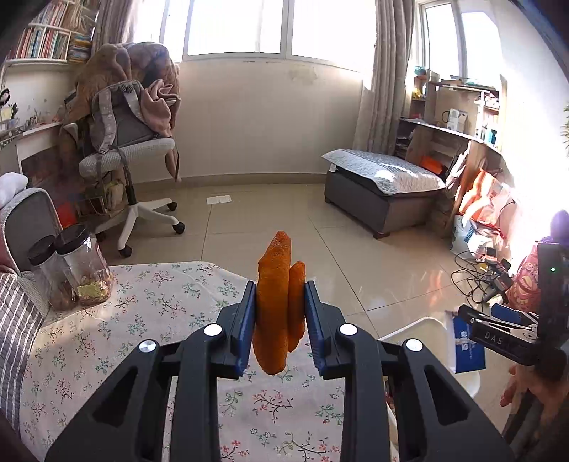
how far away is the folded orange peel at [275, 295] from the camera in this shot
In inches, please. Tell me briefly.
Somewhere near 4.2 inches.
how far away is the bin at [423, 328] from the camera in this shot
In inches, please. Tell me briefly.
Somewhere near 14.3 inches.
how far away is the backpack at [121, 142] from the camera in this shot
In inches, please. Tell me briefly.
Somewhere near 28.2 inches.
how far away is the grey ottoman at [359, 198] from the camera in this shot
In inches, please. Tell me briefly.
Somewhere near 46.4 inches.
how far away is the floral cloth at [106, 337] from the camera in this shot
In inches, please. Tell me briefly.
Somewhere near 11.1 inches.
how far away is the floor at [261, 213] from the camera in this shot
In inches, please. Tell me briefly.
Somewhere near 51.6 inches.
